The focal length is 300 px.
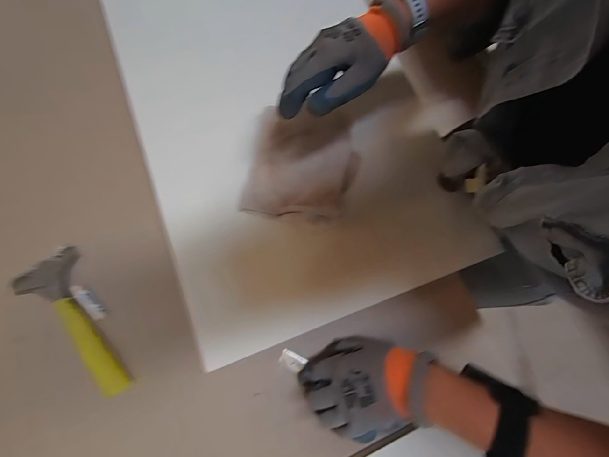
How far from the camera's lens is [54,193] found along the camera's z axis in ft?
5.91

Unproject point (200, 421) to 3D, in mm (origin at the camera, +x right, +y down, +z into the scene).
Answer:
(-717, 1328, 2089)

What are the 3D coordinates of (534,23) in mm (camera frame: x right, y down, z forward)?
(166, -148, 219)

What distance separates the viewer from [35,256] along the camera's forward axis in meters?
1.92

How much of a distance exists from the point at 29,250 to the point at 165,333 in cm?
208.7

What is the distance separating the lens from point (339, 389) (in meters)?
0.32

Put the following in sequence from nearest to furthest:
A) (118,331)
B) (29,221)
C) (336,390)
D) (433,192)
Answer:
(336,390) → (118,331) → (433,192) → (29,221)

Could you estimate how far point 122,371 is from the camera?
0.38 meters

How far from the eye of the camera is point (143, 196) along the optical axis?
221.3cm

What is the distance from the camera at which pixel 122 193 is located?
206.9 centimetres

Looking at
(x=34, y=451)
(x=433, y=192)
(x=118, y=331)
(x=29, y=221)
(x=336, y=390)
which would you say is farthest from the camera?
(x=29, y=221)

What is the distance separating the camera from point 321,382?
1.140 ft

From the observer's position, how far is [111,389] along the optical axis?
0.37 meters

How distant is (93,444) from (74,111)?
1863mm

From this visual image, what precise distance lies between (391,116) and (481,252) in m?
0.24

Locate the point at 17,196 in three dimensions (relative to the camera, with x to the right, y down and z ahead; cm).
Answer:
(-160.5, -18.1, 169.2)

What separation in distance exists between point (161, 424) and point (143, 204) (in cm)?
151.8

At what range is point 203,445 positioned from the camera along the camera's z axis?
6.371 feet

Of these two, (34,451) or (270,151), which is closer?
(270,151)

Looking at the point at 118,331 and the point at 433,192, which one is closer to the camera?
the point at 118,331

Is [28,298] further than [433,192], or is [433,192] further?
[28,298]

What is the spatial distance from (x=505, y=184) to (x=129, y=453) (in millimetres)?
2401

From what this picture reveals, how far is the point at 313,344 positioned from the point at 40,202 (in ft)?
6.95
